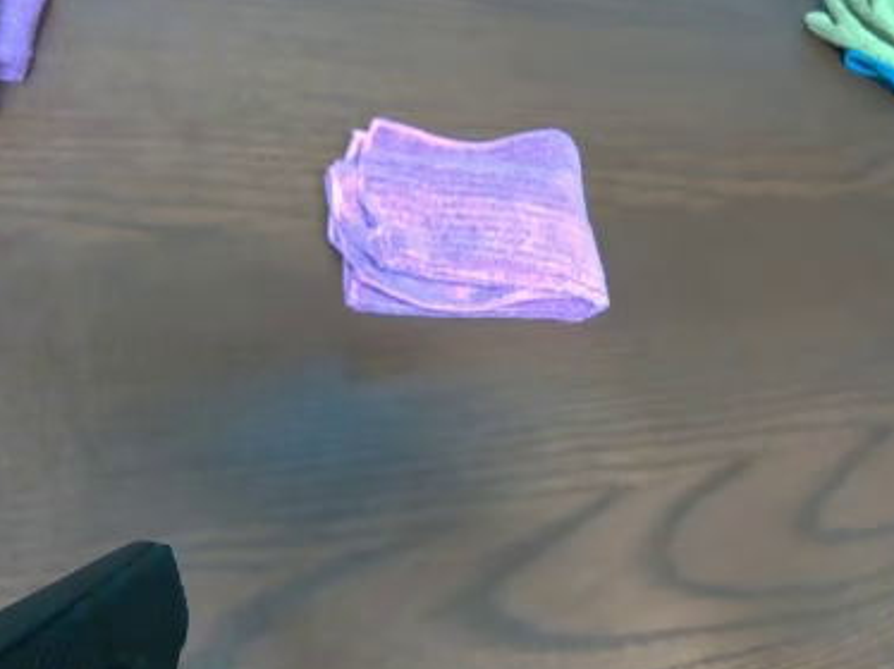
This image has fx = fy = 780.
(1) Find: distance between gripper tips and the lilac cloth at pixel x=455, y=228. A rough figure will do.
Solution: 325 mm
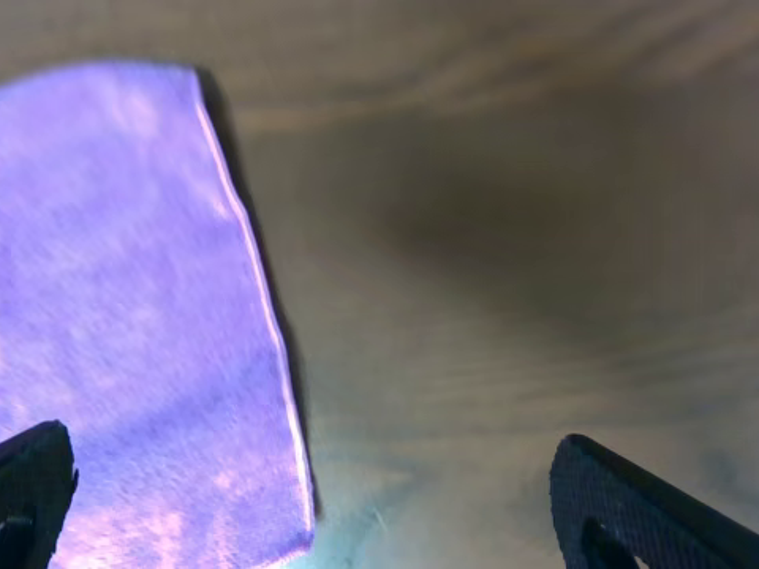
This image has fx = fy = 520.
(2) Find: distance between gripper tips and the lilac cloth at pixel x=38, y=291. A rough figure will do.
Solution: 226 mm
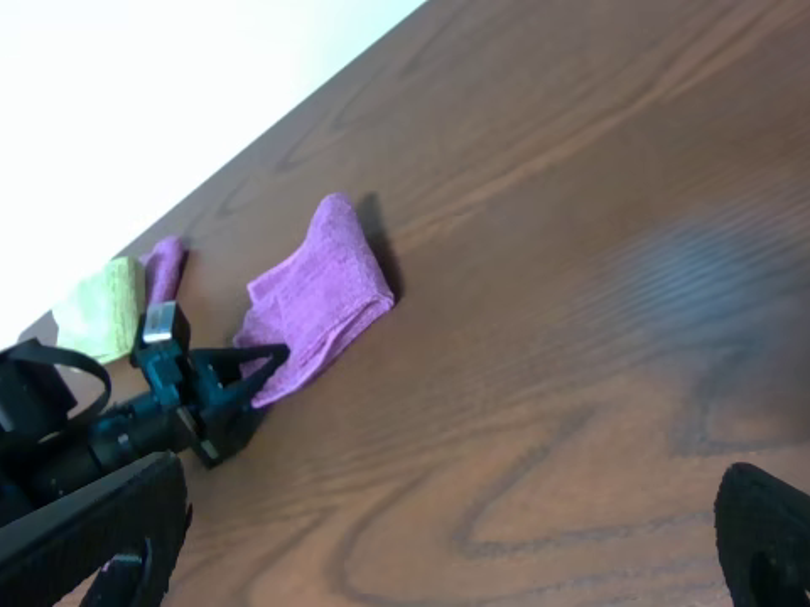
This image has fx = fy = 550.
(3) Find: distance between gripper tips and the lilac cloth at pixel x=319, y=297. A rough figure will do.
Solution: 372 mm
